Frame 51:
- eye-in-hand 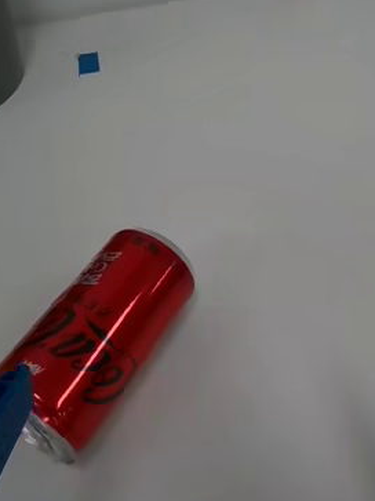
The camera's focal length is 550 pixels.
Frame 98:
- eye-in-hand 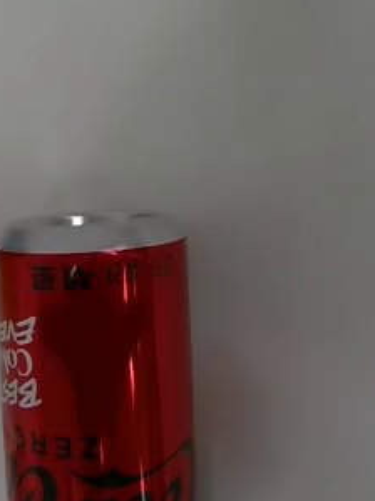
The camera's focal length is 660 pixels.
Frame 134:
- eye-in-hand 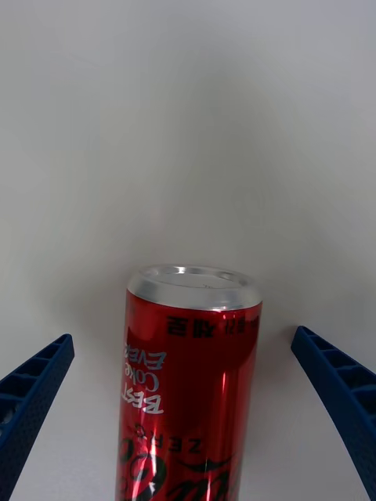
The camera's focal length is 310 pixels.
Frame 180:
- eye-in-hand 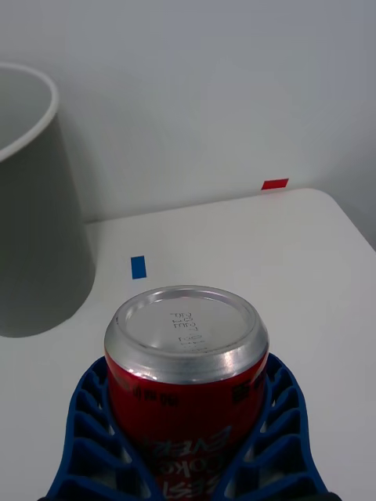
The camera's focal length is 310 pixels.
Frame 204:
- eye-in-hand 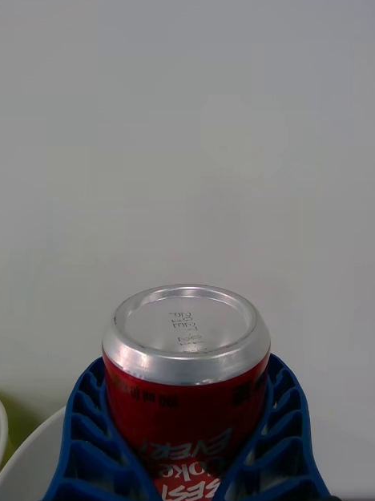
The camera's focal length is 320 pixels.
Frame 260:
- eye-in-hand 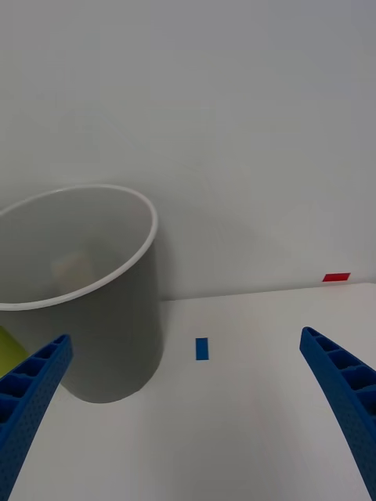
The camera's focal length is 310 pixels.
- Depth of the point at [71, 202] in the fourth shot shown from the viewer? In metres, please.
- The camera is 0.302 m from the point at [71, 202] in the fourth shot shown.
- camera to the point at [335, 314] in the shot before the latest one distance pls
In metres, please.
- Depth: 0.279 m.
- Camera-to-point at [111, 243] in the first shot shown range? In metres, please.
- I'd estimate 0.276 m.
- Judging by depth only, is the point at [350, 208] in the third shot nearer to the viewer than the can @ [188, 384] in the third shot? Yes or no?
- No.
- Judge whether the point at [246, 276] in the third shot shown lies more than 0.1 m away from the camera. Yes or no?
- Yes.
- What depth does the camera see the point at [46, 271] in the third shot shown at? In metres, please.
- Roughly 0.167 m from the viewpoint.
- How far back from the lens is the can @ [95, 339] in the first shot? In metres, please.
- Roughly 0.240 m.
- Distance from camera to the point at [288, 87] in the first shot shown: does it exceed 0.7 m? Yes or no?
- No.
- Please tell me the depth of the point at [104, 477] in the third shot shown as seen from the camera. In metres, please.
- It's about 0.171 m away.
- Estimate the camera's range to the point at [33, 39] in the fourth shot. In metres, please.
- Looks like 0.294 m.
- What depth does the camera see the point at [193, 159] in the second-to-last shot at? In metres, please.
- Somewhere near 0.226 m.
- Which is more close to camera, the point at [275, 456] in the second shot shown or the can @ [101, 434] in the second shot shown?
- It looks like the can @ [101, 434] in the second shot shown is nearer.
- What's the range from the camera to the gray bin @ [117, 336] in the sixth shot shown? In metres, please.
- Roughly 0.322 m from the viewpoint.
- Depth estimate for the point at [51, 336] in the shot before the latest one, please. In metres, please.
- The depth is 0.307 m.
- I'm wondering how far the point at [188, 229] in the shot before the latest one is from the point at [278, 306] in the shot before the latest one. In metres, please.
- roughly 0.107 m
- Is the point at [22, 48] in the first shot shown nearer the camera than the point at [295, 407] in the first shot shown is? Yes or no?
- No.
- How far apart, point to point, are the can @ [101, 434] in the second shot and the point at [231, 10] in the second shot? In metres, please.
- I'd say 0.120 m.
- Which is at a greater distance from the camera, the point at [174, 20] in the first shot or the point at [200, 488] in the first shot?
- My answer is the point at [174, 20] in the first shot.
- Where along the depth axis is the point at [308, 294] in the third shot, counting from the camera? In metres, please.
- 0.135 m.
